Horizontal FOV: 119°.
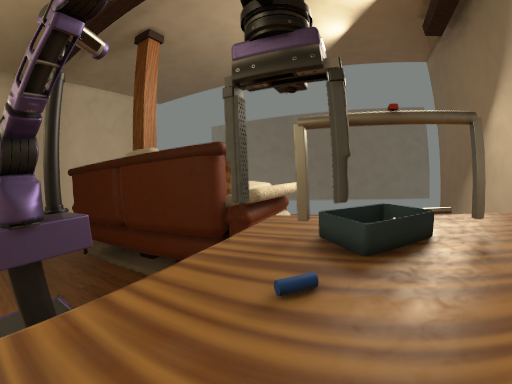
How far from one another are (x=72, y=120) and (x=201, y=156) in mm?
3832

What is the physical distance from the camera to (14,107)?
285mm

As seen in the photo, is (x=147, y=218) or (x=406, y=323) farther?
(x=147, y=218)

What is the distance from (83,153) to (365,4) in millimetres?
5245

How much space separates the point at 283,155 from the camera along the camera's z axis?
859.8cm

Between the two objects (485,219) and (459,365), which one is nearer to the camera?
(459,365)

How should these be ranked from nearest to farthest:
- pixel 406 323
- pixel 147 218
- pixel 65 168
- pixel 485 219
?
pixel 406 323, pixel 485 219, pixel 147 218, pixel 65 168

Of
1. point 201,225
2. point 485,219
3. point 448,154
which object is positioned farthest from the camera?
point 448,154

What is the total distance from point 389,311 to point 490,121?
2.928 metres

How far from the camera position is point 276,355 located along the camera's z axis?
132mm

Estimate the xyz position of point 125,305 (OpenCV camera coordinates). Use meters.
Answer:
(-0.121, 0.105, 0.190)

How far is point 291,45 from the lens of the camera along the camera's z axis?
179 millimetres

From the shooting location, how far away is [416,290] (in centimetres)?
18.5

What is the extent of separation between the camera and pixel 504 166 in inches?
59.42

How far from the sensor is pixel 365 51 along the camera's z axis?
3.428 meters

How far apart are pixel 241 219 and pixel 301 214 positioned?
1.319m

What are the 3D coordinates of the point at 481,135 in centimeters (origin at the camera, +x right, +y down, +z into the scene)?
(38.2, -9.6, 28.8)

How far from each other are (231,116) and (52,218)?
50.9 centimetres

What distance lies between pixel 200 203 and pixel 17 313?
140.3 cm

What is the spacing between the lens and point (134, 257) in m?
2.804

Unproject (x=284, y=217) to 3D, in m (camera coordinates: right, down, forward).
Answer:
(0.072, 0.065, 0.621)

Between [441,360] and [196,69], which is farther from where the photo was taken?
[196,69]

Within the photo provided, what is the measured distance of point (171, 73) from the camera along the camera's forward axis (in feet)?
13.605
